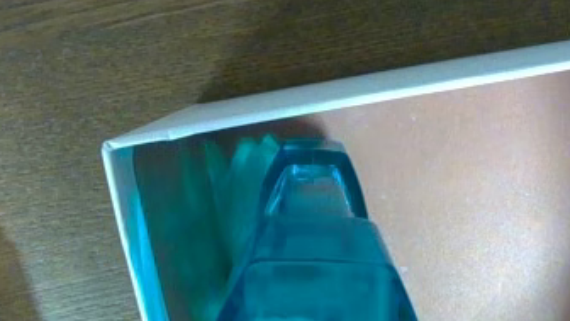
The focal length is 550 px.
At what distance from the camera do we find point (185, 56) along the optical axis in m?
0.195

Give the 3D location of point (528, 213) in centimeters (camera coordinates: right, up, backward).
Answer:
(9.2, -2.0, -20.1)

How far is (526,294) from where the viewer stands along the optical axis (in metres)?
0.206

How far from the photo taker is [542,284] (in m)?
0.205

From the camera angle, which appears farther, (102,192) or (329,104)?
(102,192)

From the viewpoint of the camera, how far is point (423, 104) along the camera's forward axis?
196mm

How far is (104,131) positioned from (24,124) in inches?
1.13

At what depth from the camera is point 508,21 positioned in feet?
0.617

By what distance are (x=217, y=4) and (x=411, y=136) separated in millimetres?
82

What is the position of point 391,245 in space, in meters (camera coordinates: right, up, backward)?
(0.040, -0.032, -0.206)

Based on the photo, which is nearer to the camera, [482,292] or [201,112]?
[201,112]

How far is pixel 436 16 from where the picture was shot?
189 millimetres

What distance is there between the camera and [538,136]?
0.644 feet

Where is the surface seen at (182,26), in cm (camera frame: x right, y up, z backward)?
(-3.5, 4.6, -19.4)

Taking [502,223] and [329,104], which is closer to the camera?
[329,104]

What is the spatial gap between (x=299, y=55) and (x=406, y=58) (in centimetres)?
3.7

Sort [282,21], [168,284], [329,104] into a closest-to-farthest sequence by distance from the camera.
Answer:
[329,104] → [168,284] → [282,21]

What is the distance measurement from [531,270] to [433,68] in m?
0.102

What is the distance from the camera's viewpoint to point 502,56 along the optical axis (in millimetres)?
144

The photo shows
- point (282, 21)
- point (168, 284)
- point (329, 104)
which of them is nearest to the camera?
point (329, 104)

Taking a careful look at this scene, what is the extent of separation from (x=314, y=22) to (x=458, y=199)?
83mm

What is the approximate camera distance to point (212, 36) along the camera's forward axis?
0.636 feet

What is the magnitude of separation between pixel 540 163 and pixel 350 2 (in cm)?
9.1
